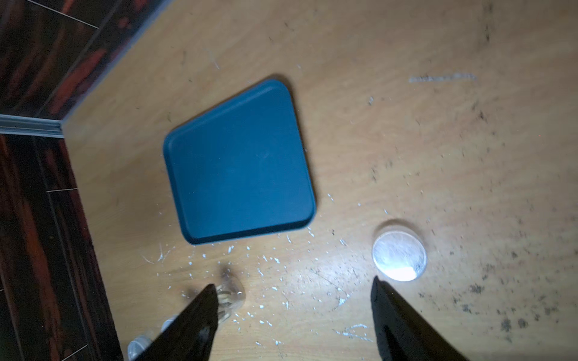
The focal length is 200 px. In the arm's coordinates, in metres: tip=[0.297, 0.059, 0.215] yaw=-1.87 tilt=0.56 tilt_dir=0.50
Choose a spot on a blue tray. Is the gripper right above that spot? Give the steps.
Blue tray: pixel (235, 157)
Going straight down, the gripper lands at: (355, 205)
Offset right in the image ≈ -0.207 m
Offset up in the image ≈ 0.063 m
Image right, in the arm's axes = (cos(yaw), sin(yaw)) = (cos(-1.87), sin(-1.87)) = (-0.295, -0.956)
Image up, in the arm's axes = (-sin(yaw), cos(yaw)) = (0.956, -0.295)
Move = offset right × image right + offset up × image up = -0.207 × (-0.295, -0.956) + 0.063 × (0.956, -0.295) = (0.121, 0.179) m
New position = tip + move = (0.297, 0.059) + (0.121, 0.179) = (0.418, 0.238) m
Distance to move = √(0.121² + 0.179²) = 0.216 m
Lined up (within 0.02 m)? 0.216 ≥ 0.02, so no
